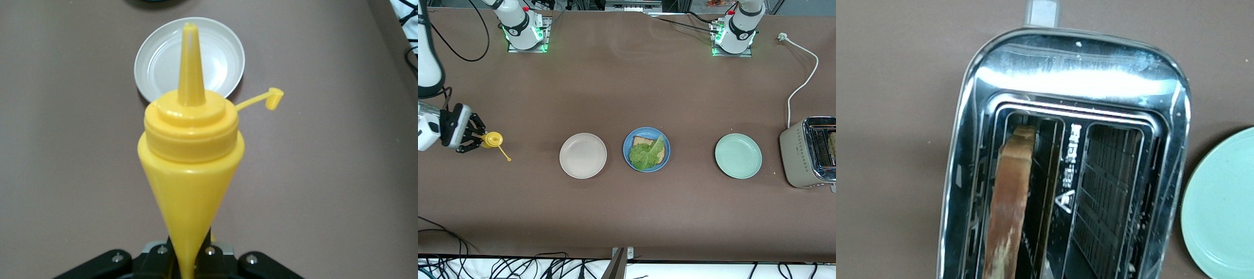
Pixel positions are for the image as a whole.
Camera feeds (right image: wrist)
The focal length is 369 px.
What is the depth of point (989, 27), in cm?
39.9
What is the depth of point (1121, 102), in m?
0.231
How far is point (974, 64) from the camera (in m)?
0.232
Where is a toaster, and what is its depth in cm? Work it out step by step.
Pixel: (1066, 88)
Edge pixels: (946, 175), (1175, 212)
Size in pixels = sqrt((1175 - 946)^2 + (212 - 175)^2) = 232 px
Actual size: about 15.6 cm
Distance = focal length * actual size / size in pixels = 369 * 15.6 / 232 = 24.8 cm
